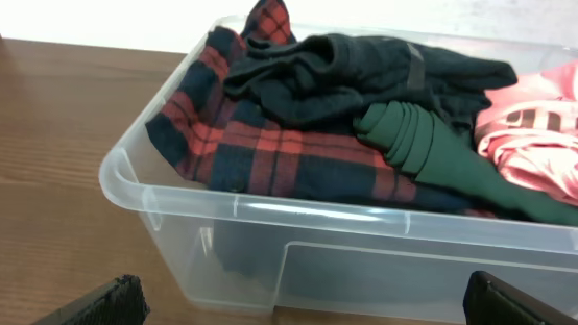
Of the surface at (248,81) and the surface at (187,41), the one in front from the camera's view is the surface at (248,81).
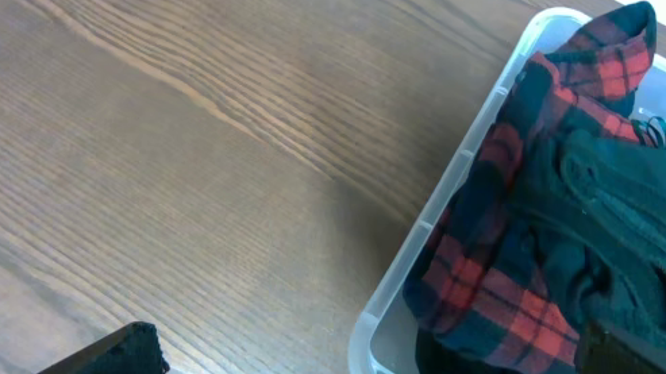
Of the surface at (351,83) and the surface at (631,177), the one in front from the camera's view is the surface at (631,177).
